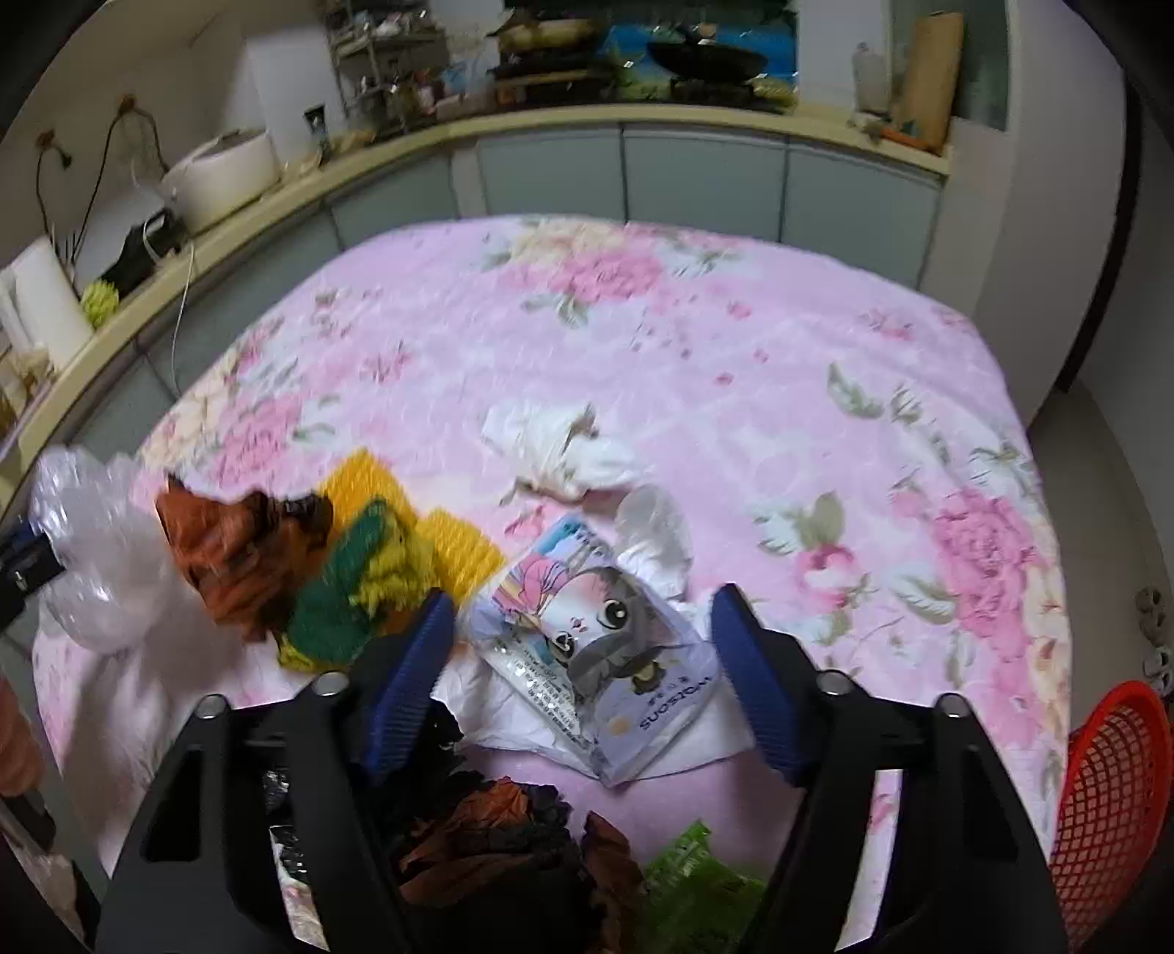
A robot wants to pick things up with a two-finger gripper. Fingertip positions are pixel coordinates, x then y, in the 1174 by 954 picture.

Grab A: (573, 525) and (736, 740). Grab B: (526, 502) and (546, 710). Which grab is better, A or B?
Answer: A

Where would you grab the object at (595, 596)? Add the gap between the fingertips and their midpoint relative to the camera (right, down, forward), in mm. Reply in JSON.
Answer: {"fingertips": [[453, 650], [736, 674]], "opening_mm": 86, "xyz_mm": [2, 54, 124]}

